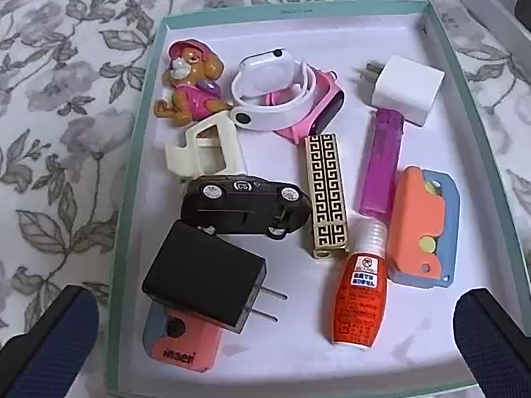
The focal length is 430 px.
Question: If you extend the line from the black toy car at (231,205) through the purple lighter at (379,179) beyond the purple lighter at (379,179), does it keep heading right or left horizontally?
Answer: right

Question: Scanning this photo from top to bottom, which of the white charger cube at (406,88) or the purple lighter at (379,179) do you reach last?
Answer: the purple lighter

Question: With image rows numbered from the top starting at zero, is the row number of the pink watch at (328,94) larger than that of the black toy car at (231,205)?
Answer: no

